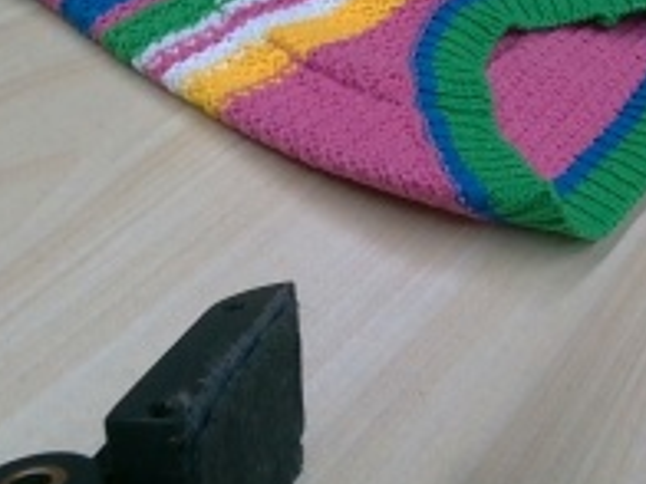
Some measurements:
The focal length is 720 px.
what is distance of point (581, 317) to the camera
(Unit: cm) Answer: 17.3 centimetres
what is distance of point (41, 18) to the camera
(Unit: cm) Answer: 23.6 centimetres
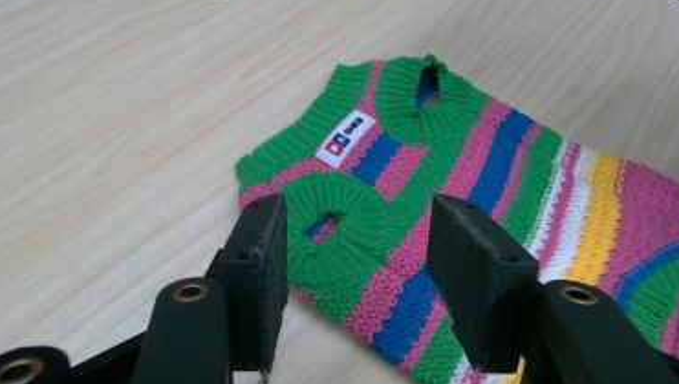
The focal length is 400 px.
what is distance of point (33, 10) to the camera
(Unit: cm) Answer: 26.5 centimetres
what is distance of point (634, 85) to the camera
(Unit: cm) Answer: 26.8 centimetres
